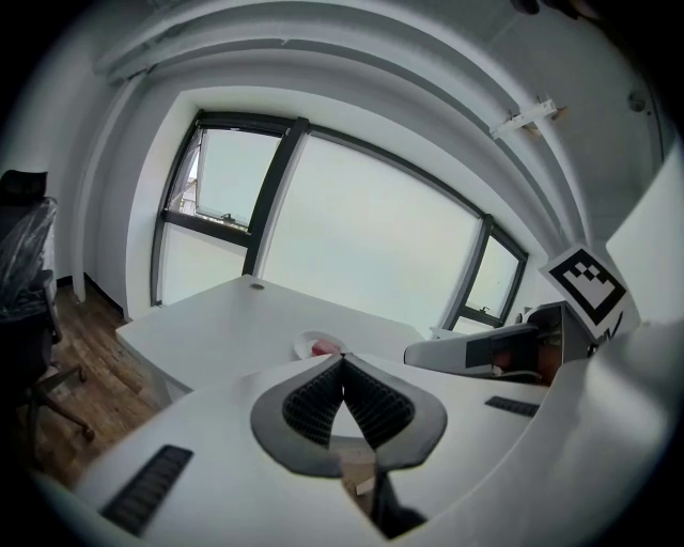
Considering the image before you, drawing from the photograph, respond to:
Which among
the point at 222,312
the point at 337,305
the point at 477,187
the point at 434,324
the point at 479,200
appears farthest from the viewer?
the point at 434,324

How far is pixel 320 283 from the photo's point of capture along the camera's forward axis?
3.558 feet

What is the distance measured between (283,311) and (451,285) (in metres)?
1.319

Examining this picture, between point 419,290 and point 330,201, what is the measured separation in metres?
0.918

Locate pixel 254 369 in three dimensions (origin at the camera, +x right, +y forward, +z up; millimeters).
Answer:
(-159, 248, -175)

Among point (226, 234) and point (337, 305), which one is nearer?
point (337, 305)

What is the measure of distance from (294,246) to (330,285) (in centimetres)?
35.9

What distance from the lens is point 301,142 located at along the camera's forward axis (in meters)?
0.875

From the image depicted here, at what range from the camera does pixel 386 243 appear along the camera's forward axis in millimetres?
1082

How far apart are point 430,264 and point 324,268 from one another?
799mm

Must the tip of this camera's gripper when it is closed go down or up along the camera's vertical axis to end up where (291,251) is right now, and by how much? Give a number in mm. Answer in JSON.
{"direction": "up", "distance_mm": 197}

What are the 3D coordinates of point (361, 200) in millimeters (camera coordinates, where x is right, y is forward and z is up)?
(130, 1014, 487)

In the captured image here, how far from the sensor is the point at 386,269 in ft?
3.661

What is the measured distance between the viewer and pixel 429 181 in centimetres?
99.2

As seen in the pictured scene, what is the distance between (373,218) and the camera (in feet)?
3.421

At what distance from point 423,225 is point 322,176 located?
79.5 cm

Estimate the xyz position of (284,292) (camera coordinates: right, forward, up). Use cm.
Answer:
(-24.3, 65.9, -8.0)

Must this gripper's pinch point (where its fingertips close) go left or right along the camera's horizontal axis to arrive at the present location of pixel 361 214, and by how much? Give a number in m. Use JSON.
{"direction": "right", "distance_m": 0.122}

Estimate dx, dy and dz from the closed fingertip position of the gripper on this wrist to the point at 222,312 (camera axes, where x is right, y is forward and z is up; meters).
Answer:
(-0.323, 0.254, -0.050)

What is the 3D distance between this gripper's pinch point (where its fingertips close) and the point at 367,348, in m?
0.385

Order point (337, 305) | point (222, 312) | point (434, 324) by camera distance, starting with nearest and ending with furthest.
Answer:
point (222, 312) < point (337, 305) < point (434, 324)

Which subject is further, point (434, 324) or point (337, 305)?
point (434, 324)

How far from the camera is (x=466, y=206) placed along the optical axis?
106.9 centimetres

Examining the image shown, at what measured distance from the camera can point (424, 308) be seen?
121.2cm

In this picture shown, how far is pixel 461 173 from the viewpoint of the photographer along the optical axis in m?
0.801

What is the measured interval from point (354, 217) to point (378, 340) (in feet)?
2.578
